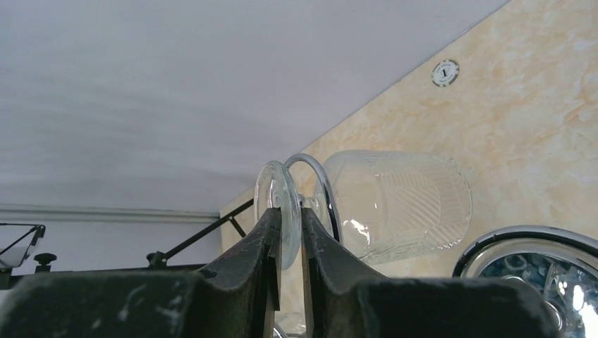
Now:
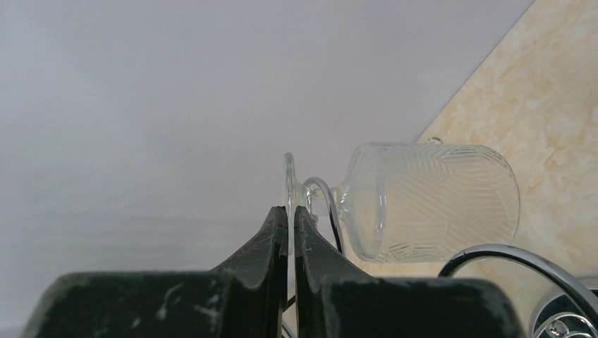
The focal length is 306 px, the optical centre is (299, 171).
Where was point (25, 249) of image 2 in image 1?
out of view
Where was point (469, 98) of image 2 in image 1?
[508, 22]
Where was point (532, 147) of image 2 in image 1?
[559, 95]
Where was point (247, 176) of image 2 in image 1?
[232, 61]
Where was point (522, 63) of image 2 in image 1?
out of view
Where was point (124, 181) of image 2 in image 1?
[70, 36]
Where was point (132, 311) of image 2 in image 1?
on the gripper
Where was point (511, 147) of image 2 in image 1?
[536, 90]
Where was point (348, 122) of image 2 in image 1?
[365, 19]
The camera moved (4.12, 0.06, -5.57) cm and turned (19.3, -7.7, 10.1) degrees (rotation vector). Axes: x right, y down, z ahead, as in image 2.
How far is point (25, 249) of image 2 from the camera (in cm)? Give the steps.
Same point in image 1: out of view, so can't triangulate
Depth ≈ 50.8 cm
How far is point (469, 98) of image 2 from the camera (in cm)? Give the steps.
Same point in image 1: (508, 22)
Lens distortion: small
Without the rotation = (508, 22) rotated by (-19.3, 7.7, -10.1) degrees = (523, 91)
Parallax in x = 523 - 469 = 54 px
Pixels from centre = 523 - 299 = 224 px
Depth = (focal length * move right - pixels from centre * move ahead) / parallax = (306 * 4.12 - 224 * (-5.57)) / 54 = (1260.72 - (-1247.68)) / 54 = 2508.4 / 54 = 46.5 cm
